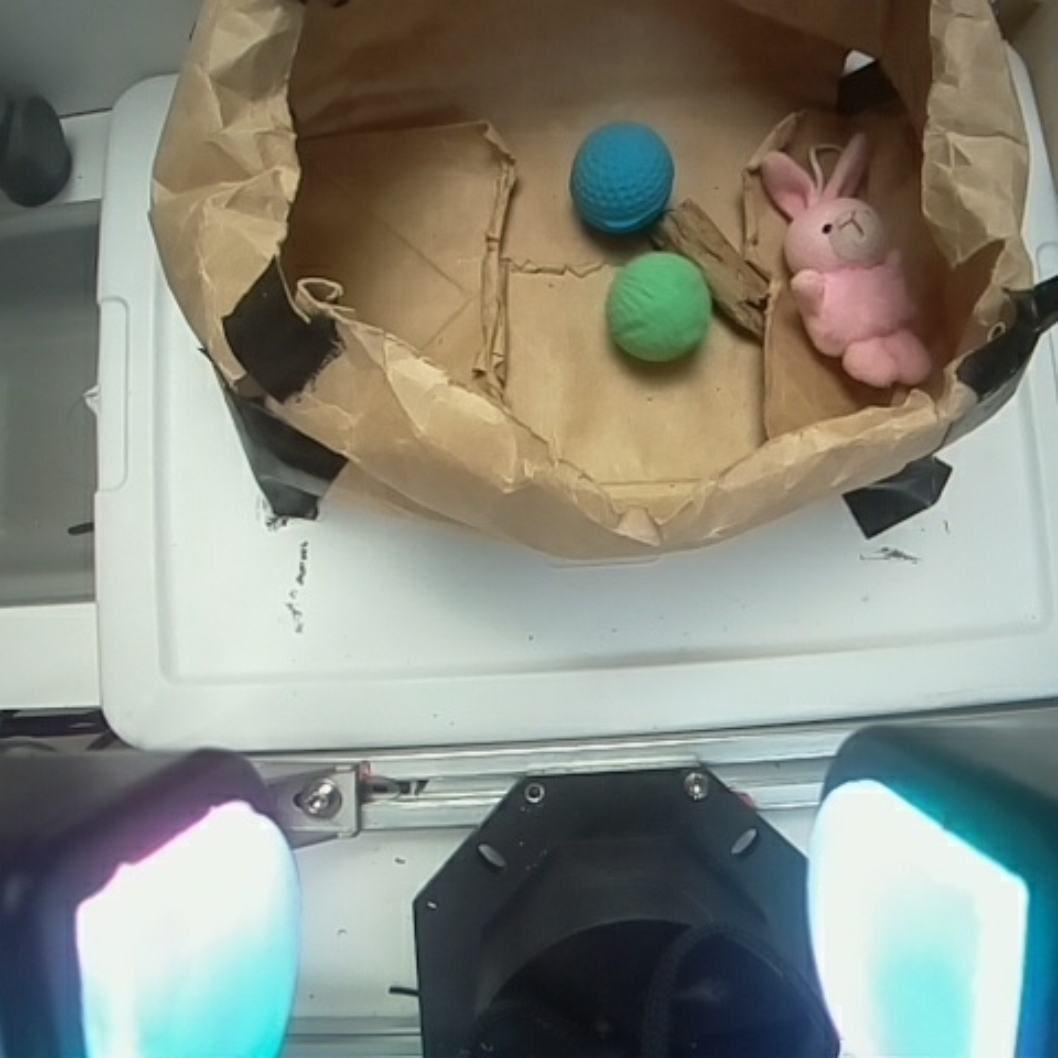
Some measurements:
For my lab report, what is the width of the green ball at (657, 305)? ~4.0cm
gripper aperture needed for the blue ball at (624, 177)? ~3.8cm
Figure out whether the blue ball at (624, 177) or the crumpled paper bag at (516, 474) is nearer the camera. The crumpled paper bag
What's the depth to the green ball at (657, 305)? ~27.1cm
